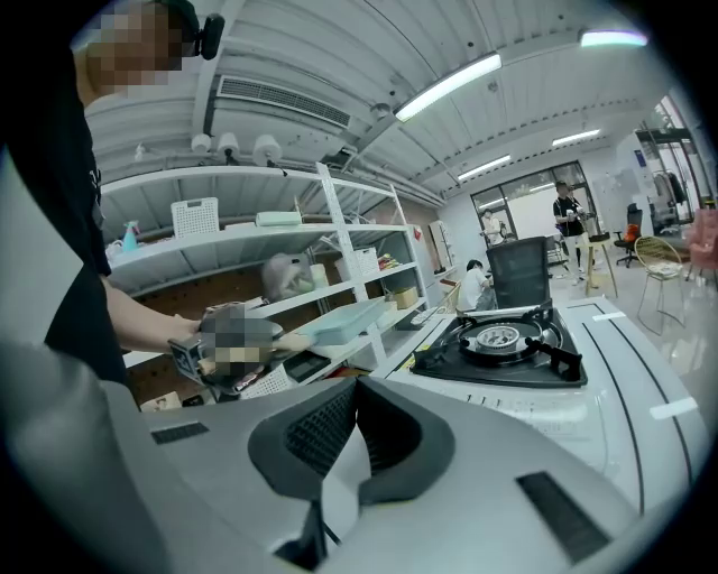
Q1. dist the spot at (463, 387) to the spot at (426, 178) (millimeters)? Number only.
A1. 4304

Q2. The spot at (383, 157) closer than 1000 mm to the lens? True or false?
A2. False

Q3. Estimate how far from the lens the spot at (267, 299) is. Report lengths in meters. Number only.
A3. 0.930

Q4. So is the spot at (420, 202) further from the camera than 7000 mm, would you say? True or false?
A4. False

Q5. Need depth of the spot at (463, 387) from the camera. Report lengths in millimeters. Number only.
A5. 156

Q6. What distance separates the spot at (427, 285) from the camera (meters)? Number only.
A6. 2.085

